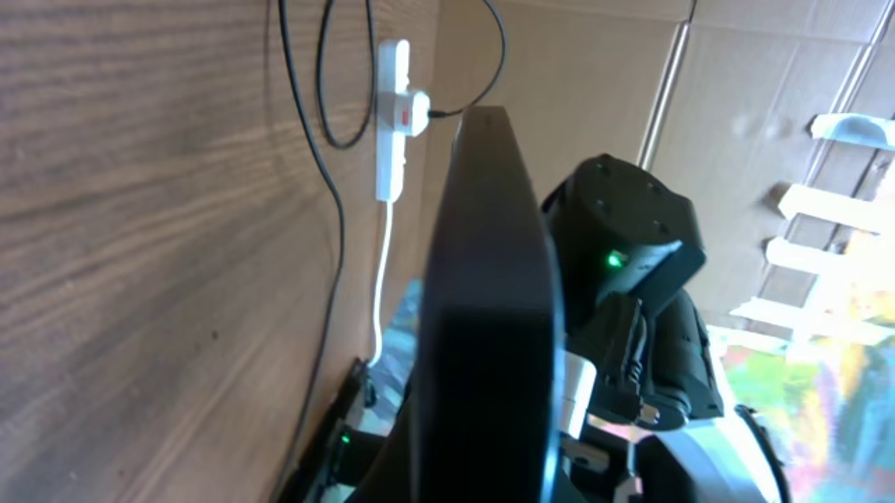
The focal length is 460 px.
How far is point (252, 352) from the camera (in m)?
0.355
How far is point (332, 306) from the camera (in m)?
0.523
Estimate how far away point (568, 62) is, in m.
0.849
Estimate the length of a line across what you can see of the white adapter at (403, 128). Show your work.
True size ≈ 18.9 cm
Opposite edges: (403, 39), (403, 180)
Size in pixels = 180 − 39 = 141 px
